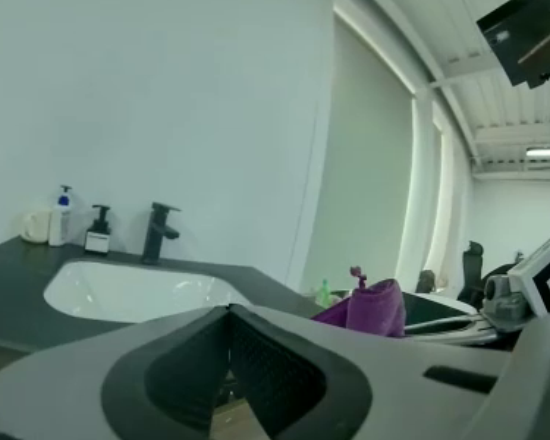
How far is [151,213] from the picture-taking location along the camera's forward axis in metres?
0.59

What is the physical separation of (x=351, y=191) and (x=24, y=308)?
160.7cm

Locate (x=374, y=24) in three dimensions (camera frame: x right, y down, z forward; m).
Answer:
(0.906, -1.527, 1.403)

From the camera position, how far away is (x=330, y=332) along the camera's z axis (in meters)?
0.09

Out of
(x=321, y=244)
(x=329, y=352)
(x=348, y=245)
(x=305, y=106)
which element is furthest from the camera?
(x=348, y=245)

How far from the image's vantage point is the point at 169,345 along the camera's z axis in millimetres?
68

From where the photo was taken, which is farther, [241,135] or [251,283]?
[241,135]

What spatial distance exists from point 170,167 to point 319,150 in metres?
0.71

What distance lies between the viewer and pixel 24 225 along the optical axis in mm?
351

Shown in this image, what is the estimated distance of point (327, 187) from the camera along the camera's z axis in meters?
1.34

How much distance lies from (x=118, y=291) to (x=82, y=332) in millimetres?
266

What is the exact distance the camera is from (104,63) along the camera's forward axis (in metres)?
0.45

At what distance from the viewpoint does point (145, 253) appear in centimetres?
57.7

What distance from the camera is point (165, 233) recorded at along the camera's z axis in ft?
1.74

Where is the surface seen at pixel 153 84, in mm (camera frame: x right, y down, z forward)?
(-378, -443, 563)

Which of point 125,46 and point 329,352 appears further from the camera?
point 125,46

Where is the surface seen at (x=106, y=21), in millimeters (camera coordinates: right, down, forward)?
(-517, -659, 417)

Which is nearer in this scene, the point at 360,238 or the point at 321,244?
the point at 321,244

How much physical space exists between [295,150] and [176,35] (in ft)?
2.19

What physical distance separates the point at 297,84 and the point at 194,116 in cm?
54.2

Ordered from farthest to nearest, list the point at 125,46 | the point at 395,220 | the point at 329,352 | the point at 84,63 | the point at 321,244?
the point at 395,220
the point at 321,244
the point at 125,46
the point at 84,63
the point at 329,352

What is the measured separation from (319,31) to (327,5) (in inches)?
12.18

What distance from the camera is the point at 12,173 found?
343mm
